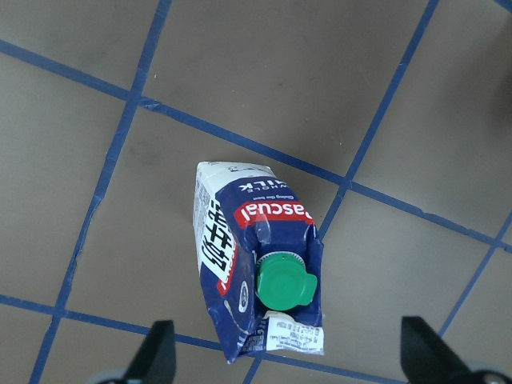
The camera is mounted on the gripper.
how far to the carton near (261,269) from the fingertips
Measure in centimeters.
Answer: It's 5.3 cm.
